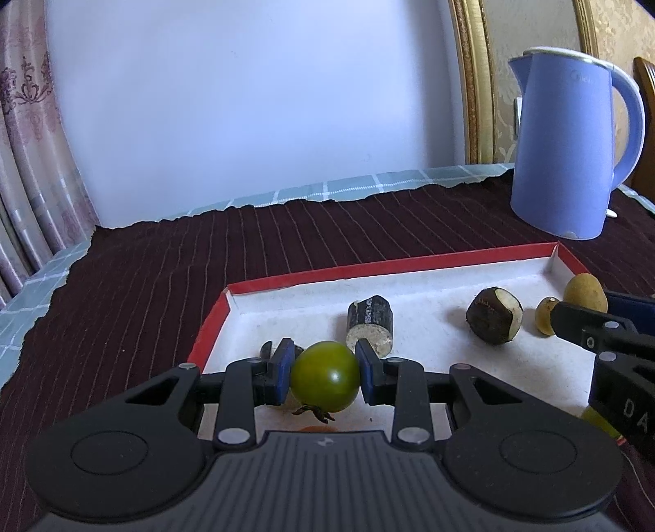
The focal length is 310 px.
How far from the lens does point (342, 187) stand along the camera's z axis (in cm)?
51.0

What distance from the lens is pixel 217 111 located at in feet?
2.265

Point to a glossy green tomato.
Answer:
(326, 377)

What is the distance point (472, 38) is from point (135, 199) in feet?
3.424

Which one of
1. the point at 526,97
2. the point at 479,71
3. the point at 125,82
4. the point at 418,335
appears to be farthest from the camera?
the point at 125,82

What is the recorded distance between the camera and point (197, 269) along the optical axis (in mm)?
356

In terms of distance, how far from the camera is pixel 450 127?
66.1cm

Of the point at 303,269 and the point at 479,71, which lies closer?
the point at 303,269

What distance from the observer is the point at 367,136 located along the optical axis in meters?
0.707

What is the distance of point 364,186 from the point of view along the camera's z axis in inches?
19.68

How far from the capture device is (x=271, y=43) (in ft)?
1.900

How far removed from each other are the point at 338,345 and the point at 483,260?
0.174 metres

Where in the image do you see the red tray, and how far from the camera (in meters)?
[393, 268], 0.245 meters

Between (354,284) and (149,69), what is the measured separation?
2.788ft

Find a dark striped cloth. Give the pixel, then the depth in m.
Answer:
(156, 287), 0.341 m

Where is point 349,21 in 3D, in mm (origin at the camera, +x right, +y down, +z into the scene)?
(60, -584, 535)

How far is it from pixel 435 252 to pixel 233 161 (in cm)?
65.2

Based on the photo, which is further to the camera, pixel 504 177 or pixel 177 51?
pixel 177 51

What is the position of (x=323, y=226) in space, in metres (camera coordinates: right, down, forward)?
(-0.001, -0.059, 0.390)

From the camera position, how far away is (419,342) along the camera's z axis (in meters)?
0.214
